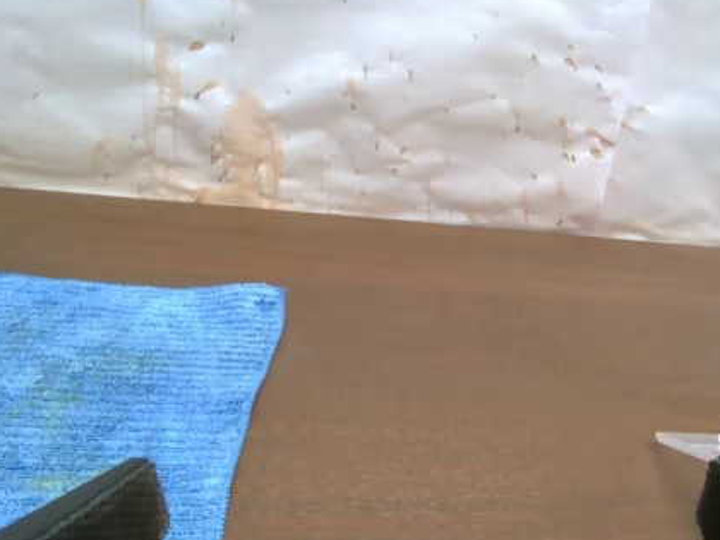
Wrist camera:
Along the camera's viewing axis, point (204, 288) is 458 millimetres out.
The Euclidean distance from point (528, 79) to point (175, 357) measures 424 millimetres.
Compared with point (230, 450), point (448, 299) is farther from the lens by 165 millimetres.
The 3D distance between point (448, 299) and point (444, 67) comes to 240 millimetres.
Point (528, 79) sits 556 millimetres from the camera.
